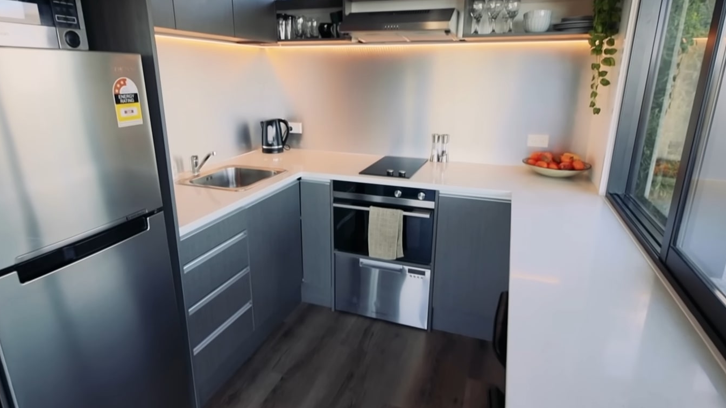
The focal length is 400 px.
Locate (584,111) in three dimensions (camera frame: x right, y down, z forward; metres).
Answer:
(1.36, -0.58, 2.45)

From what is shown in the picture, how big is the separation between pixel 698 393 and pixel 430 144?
2150 mm

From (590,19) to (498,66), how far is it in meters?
0.56

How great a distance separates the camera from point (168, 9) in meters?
1.75

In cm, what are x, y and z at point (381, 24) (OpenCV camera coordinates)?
(10, -102, 220)

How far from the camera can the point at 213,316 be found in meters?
1.88

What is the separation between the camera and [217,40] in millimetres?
2434

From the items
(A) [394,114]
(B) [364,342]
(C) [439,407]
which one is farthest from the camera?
(A) [394,114]

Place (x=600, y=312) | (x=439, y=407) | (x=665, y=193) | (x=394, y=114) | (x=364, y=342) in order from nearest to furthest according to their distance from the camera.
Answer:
(x=600, y=312) → (x=665, y=193) → (x=439, y=407) → (x=364, y=342) → (x=394, y=114)

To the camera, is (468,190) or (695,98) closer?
(695,98)

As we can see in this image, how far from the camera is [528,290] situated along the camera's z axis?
1215 millimetres

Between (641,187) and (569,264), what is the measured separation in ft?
2.88

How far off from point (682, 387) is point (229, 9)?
2.39 metres

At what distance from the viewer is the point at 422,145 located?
9.38 feet

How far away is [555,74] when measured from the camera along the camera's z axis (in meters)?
2.46

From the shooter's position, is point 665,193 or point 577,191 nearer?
point 665,193

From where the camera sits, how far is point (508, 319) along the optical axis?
1.10 metres

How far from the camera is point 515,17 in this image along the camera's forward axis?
2.38 meters

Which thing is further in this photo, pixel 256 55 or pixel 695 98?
pixel 256 55

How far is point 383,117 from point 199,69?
1263mm

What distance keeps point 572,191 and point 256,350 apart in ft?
6.52

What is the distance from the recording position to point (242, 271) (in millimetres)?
2059

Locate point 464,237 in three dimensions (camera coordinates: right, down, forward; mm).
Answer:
(572, 182, 2278)
